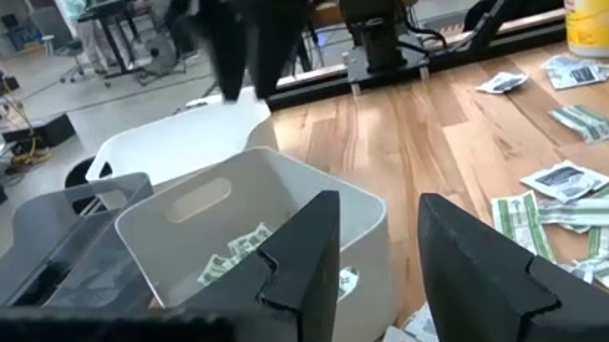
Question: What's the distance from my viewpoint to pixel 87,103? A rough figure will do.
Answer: 161 inches.

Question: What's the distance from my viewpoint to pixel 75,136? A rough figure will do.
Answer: 146 inches.

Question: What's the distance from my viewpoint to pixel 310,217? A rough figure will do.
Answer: 4 inches.

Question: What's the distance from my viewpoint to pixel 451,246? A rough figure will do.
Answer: 3 inches.

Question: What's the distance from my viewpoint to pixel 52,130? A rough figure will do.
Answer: 145 inches.

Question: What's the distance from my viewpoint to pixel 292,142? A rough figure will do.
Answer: 24 inches.

